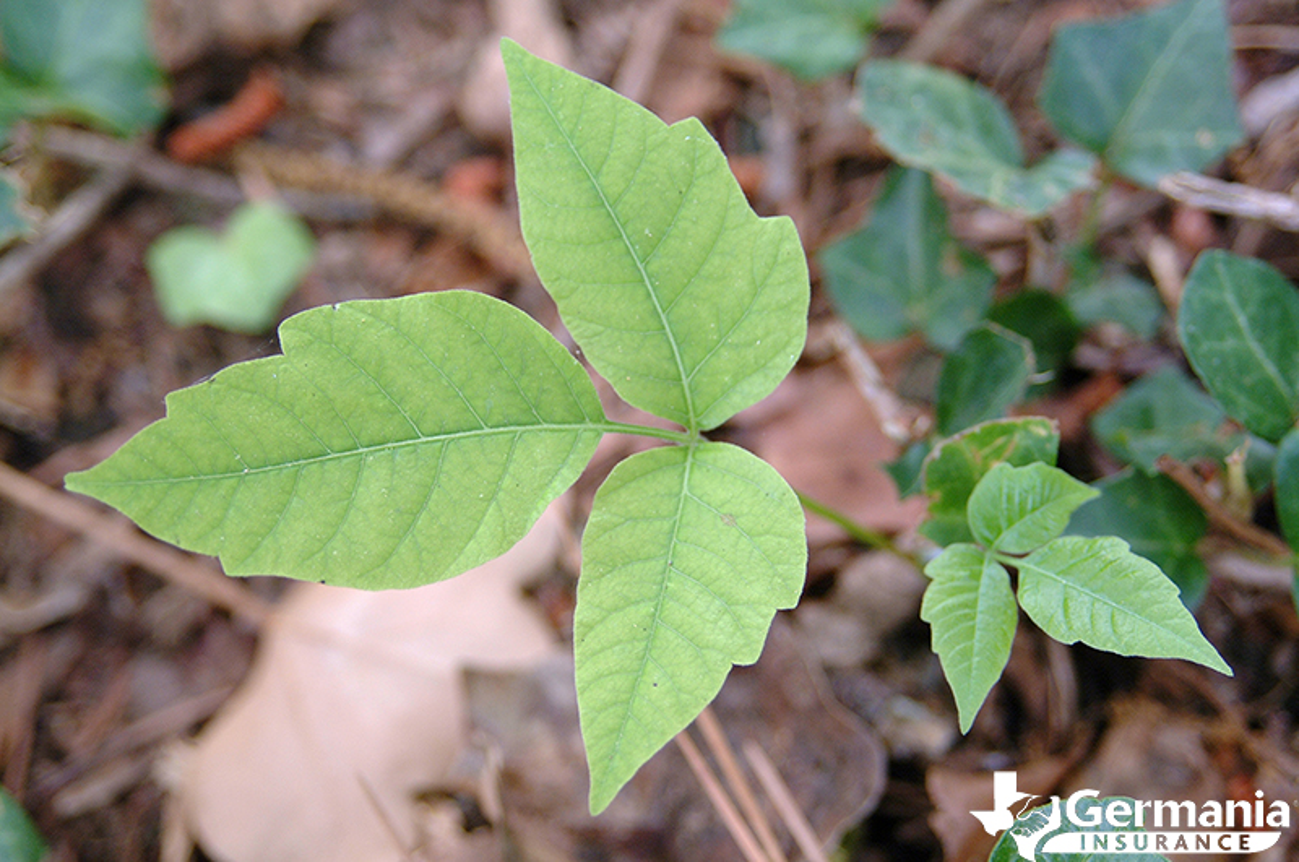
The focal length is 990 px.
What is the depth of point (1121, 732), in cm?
18.3
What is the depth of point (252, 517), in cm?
12.5
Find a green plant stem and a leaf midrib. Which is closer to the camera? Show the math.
Green plant stem: at (856, 528), depth ≈ 17.1 cm
Leaf midrib: at (372, 452), depth ≈ 12.8 cm
Compare the depths: 12.8 < 17.1
Closer: leaf midrib
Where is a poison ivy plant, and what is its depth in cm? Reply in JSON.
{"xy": [528, 418], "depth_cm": 13.3}
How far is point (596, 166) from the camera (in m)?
0.127
